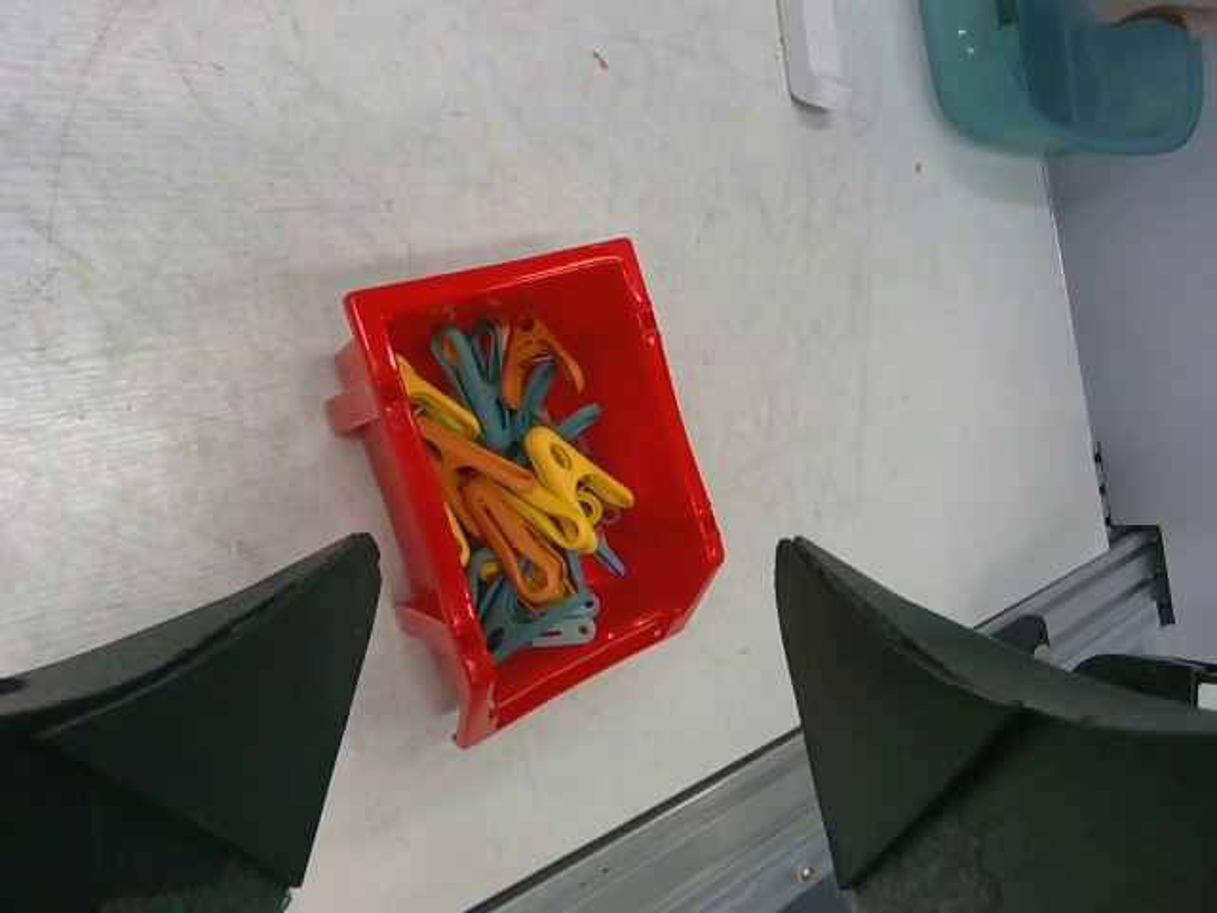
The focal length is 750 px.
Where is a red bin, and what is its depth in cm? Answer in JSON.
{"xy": [584, 290], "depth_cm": 31.2}
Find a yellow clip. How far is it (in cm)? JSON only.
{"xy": [560, 465], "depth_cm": 32.4}
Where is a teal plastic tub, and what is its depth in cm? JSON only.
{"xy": [1062, 96], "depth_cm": 60.9}
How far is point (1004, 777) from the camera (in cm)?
6.5
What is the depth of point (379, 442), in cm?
30.1
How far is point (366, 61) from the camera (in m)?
0.330
